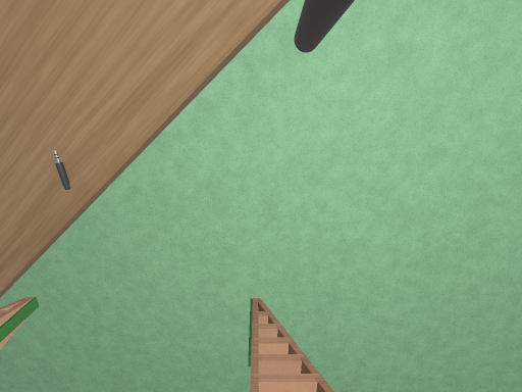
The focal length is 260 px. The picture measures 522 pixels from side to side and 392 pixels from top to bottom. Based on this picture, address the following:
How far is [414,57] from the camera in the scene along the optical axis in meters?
0.94

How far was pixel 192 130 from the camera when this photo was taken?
3.544 ft

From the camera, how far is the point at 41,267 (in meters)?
1.38

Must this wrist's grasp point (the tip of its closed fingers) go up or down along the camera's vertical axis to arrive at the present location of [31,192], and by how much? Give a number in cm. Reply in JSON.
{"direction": "up", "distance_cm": 5.0}

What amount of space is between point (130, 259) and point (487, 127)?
5.442ft

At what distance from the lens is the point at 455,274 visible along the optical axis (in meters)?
1.25

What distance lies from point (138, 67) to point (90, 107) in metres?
0.06

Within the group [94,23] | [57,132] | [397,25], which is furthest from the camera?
[397,25]

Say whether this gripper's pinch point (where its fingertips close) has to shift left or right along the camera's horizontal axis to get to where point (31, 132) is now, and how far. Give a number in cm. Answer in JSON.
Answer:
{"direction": "left", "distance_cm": 18.3}

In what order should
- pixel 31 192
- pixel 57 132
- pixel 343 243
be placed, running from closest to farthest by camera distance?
pixel 57 132 < pixel 31 192 < pixel 343 243

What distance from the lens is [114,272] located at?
136.6 cm

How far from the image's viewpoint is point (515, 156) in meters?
1.04

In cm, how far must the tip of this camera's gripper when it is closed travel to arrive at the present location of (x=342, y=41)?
107.1

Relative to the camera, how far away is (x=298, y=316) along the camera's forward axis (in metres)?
1.40

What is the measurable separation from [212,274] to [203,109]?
78.9 cm

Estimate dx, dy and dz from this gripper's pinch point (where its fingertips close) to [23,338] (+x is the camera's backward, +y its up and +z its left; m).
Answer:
(-1.467, -0.806, 1.375)

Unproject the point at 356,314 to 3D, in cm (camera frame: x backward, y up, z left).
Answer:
(-137.3, -61.7, -49.6)

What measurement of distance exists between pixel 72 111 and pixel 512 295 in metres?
1.82

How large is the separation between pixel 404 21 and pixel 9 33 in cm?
108.0

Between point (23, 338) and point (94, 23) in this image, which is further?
point (23, 338)

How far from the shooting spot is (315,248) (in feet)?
4.09

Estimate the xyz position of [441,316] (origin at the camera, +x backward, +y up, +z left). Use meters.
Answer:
(-1.346, -0.616, -0.917)

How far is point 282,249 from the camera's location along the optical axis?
1.26m

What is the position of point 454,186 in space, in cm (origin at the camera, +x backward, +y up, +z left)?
(-110.1, 4.0, -80.6)

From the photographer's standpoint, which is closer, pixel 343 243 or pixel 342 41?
pixel 342 41

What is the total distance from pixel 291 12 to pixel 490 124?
854 millimetres
